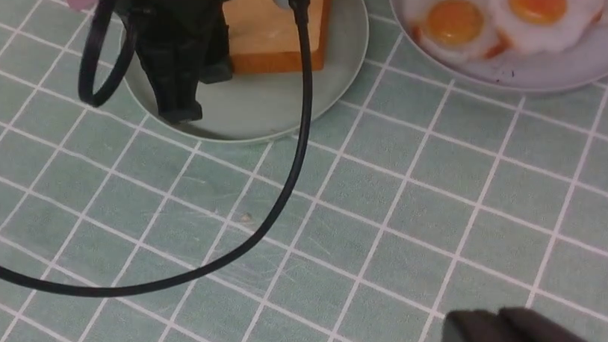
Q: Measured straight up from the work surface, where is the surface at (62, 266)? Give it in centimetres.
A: It's 0.0 cm up.
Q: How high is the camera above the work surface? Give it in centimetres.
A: It's 42.1 cm up.
